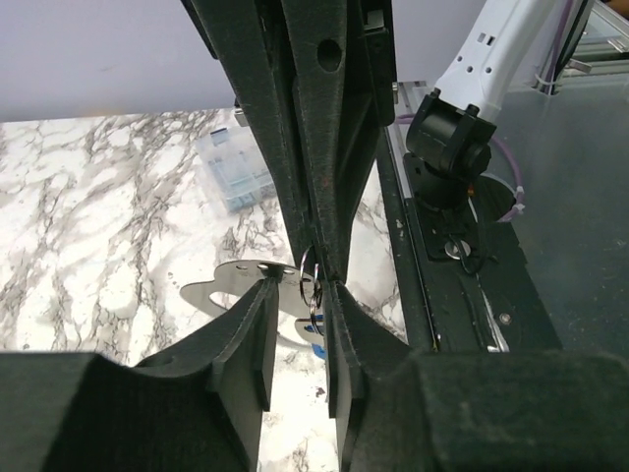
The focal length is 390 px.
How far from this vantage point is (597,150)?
22.51 inches

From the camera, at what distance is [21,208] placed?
563mm

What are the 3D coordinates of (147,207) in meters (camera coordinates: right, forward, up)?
(-0.243, 0.548, 0.047)

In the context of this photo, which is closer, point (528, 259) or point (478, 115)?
point (478, 115)

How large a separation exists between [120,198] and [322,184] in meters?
0.523

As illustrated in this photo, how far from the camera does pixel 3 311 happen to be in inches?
17.70

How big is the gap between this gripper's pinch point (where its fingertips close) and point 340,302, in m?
0.037

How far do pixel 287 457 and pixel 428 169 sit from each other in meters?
0.349

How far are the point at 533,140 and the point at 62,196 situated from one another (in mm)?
728

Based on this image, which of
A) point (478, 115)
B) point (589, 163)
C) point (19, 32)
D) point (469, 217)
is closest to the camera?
point (478, 115)

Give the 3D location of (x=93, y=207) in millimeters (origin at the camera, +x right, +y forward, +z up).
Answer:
(-325, 554, 48)

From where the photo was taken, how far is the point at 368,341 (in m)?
0.086

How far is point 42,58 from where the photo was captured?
2.165 ft

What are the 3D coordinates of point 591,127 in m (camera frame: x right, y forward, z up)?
(0.436, 0.607, 0.181)

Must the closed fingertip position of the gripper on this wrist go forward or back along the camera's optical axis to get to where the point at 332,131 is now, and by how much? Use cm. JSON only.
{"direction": "back", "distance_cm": 2.0}

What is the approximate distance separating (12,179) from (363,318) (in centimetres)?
72.2

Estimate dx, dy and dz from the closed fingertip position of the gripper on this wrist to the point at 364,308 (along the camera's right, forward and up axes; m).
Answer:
(0.058, 0.279, -0.056)

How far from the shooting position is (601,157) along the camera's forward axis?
0.562 m

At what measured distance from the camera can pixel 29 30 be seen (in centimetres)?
62.6

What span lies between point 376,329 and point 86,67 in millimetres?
788

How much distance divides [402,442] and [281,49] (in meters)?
0.119

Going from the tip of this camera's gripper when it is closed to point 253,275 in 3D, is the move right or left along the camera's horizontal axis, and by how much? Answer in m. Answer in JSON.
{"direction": "left", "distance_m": 0.020}

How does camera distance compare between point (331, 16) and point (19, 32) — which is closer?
point (331, 16)

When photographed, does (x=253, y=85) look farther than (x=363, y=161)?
No

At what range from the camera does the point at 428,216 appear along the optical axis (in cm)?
50.3

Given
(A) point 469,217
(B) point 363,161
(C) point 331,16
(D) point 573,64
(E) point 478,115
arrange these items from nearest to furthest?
(C) point 331,16
(B) point 363,161
(E) point 478,115
(A) point 469,217
(D) point 573,64

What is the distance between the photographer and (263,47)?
0.395ft
